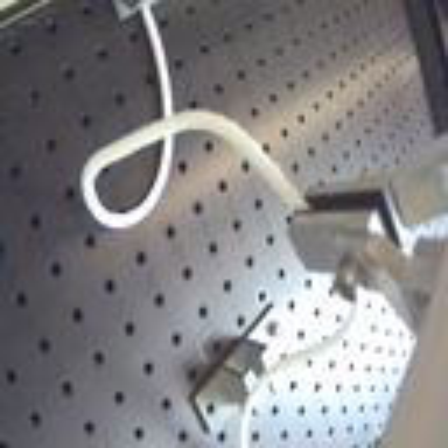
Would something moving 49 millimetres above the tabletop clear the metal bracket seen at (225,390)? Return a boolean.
True
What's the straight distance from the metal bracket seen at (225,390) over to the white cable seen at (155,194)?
119 millimetres
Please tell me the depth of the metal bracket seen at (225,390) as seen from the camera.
261 millimetres
